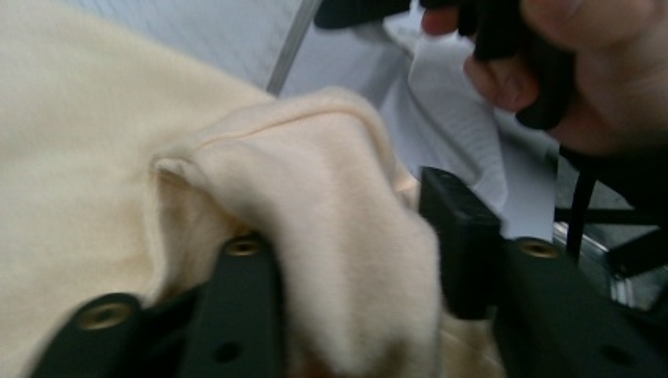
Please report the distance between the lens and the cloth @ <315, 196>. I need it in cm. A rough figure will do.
8
